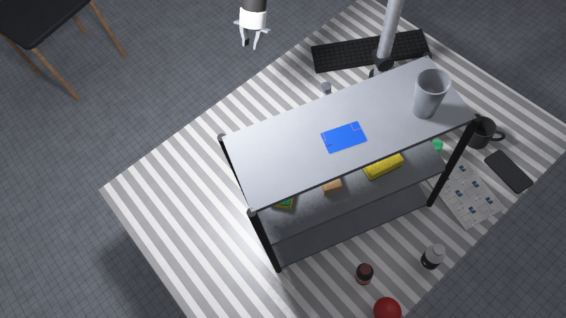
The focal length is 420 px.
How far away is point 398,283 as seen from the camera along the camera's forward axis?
3.954 feet

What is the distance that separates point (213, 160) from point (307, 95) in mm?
419

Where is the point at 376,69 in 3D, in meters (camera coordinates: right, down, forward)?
(0.328, -0.312, 1.467)

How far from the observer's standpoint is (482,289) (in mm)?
1739

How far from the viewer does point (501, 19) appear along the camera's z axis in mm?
2402

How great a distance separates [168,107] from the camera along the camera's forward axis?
2.345 m

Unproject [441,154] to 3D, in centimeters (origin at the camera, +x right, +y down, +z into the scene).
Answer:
(52.0, -1.4, 138.1)

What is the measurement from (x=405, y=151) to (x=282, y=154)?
407 millimetres

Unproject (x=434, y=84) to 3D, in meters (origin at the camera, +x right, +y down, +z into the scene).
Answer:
(0.309, -0.152, 0.855)

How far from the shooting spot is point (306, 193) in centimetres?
109.4

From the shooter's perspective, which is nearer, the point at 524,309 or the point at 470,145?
the point at 470,145

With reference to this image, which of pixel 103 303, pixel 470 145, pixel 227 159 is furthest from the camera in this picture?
pixel 103 303

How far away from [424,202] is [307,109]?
58.3 cm

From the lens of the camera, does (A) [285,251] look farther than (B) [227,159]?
Yes

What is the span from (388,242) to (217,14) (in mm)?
1953

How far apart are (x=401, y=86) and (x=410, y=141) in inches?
5.58

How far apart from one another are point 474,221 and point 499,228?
2.346 feet

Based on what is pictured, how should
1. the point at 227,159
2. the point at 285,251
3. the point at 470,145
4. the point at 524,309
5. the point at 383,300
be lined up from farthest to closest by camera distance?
the point at 524,309, the point at 470,145, the point at 285,251, the point at 383,300, the point at 227,159

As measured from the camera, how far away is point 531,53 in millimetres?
2272

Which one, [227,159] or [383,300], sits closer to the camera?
[227,159]

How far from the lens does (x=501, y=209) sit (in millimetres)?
1264

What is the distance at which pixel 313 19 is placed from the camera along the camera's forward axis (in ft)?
8.369

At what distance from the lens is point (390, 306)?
3.657ft
